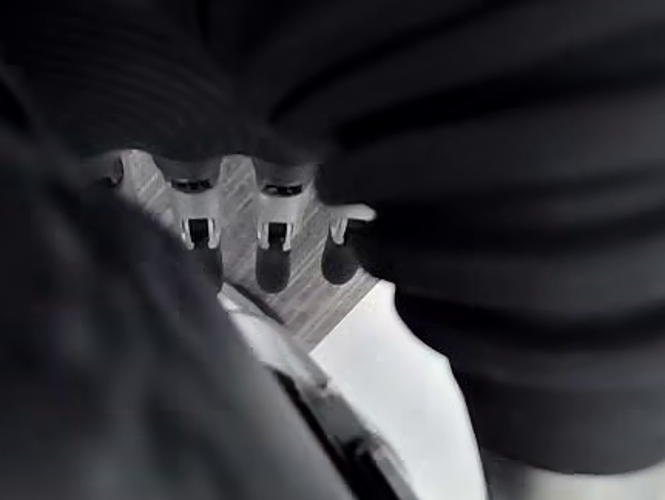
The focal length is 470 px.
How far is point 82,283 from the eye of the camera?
0.202ft

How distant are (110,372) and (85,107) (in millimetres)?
50

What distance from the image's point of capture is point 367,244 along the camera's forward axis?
6.6cm

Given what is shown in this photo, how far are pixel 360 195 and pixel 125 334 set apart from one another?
1.51 inches

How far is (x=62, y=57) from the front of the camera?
0.07 m

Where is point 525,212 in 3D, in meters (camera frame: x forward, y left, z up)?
(0.051, -0.020, 0.004)

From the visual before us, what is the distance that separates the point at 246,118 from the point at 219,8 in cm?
1.9

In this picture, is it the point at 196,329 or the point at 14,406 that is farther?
the point at 196,329

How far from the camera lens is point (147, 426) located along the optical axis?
55 mm

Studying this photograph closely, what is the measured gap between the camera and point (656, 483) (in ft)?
0.23

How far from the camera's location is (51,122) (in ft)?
0.27

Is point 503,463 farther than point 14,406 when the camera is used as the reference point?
Yes

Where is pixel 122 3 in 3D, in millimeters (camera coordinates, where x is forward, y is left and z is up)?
(67, 29, 34)

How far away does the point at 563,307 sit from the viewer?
0.06 m

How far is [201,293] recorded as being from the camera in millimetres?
77

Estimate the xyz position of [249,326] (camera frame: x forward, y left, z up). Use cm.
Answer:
(7.4, 1.3, -1.2)

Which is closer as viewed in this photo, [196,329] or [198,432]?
[198,432]

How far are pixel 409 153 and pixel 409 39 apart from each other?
15 millimetres

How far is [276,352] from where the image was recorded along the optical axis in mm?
72

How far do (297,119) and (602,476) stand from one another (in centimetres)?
7.0
